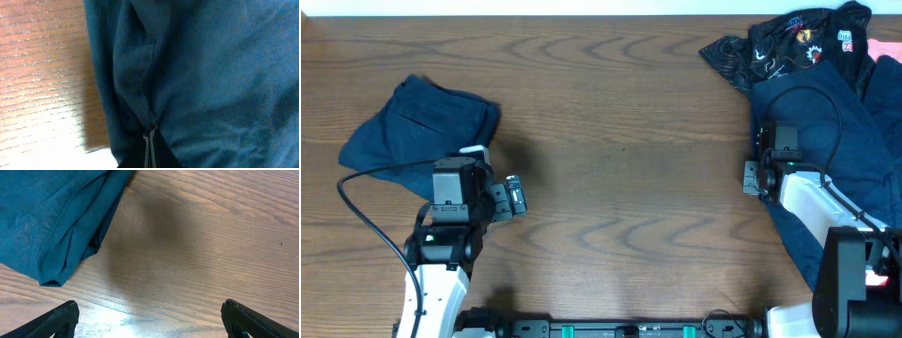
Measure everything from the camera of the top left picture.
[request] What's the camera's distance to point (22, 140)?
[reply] 9.2 centimetres
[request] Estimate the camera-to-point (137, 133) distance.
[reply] 10.6 centimetres
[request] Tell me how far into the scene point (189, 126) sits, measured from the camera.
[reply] 11.7 centimetres
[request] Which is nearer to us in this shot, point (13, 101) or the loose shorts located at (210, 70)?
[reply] point (13, 101)
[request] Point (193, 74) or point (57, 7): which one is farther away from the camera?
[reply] point (193, 74)
